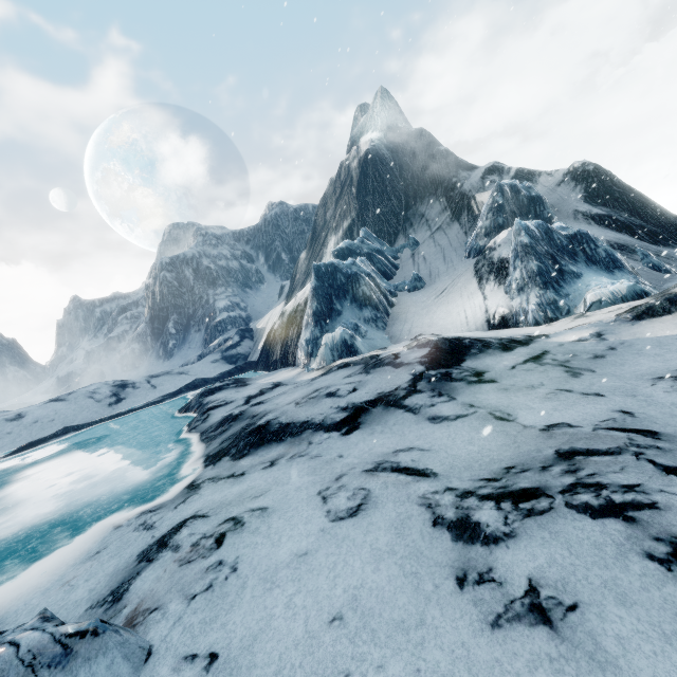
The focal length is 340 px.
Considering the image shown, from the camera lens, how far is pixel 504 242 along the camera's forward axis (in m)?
23.3

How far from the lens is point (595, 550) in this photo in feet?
10.6

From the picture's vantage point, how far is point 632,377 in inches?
312

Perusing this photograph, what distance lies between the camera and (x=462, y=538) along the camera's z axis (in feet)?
13.0

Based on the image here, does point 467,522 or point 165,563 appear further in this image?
point 165,563

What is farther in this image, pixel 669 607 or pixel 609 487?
pixel 609 487

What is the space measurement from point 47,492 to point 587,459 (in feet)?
56.7

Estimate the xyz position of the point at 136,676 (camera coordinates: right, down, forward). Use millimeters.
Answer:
(-1992, 3340, 3346)

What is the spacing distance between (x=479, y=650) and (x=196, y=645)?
9.35 ft

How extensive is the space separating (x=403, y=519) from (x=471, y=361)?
26.0 feet

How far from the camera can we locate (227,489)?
7527 mm

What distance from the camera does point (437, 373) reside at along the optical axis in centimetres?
1062

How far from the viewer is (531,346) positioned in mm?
11969

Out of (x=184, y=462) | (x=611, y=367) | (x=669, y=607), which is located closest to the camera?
(x=669, y=607)

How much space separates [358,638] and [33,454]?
2711 cm

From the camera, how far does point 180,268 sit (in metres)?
66.0

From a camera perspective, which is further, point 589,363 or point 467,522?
point 589,363

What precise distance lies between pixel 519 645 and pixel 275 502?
14.4 feet

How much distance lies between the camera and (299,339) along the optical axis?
26.6 metres

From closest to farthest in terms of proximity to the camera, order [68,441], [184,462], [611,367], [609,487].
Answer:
1. [609,487]
2. [611,367]
3. [184,462]
4. [68,441]

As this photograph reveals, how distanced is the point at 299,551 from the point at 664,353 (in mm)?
10368

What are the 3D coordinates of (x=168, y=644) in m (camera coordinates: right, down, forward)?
(-1.83, 3.30, 3.65)

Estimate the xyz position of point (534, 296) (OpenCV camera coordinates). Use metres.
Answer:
(10.43, -2.22, 18.00)
